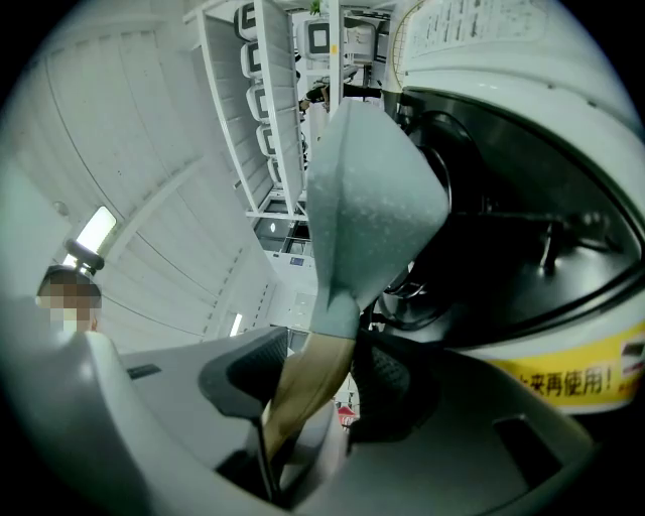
Q: What's nearer the camera in this picture, the point at <209, 149> or the point at <227, 187>?
A: point at <209, 149>
Q: Along the viewing direction, how far away is the point at <196, 188>, in m? Leave out the unit.
A: 1.6
Q: What's the length of the vector from the point at <209, 149> to the point at <196, 188>, in m? Leave out the unit.
A: 0.6
